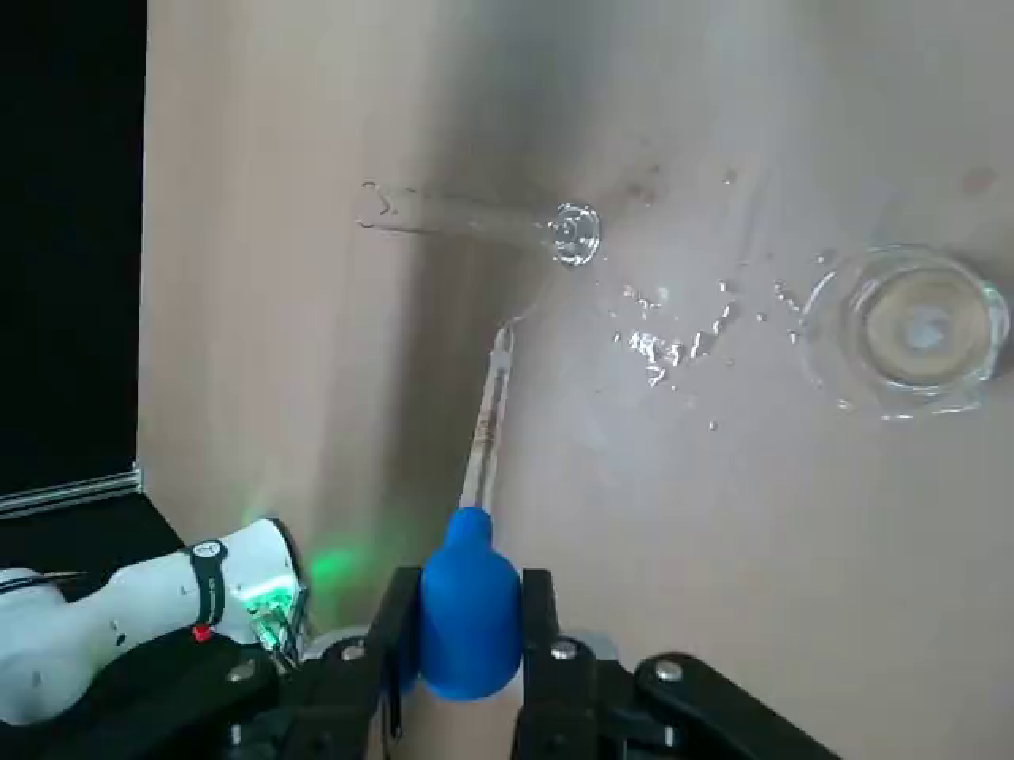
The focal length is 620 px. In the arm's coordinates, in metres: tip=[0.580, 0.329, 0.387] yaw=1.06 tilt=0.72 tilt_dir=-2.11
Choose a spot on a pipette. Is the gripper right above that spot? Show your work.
Pipette: pixel (469, 608)
Where the gripper would land: (847, 414)
Gap right in the picture ≈ 0.015 m (as if seen from straight overhead; perspective puts the point's pixel left of the landing spot)
Gap up in the picture ≈ 0.008 m (as if seen from straight overhead; perspective puts the point's pixel below the landing spot)
Picture right, in the arm's axes = (cos(yaw), sin(yaw)) = (cos(1.06), sin(1.06)) = (0.489, 0.872)
Picture up, in the arm's axes = (-sin(yaw), cos(yaw)) = (-0.872, 0.489)
Move = gap right * picture right + gap up * picture up = 0.015 * (0.489, 0.872) + 0.008 * (-0.872, 0.489) = (0.000, 0.017) m
Goal = tip + move = (0.580, 0.329) + (0.000, 0.017) = (0.580, 0.346) m
Distance to move = sqrt(0.000^2 + 0.017^2) = 0.017 m
Lined up (within 0.02 m)? 0.017 < 0.02, so yes
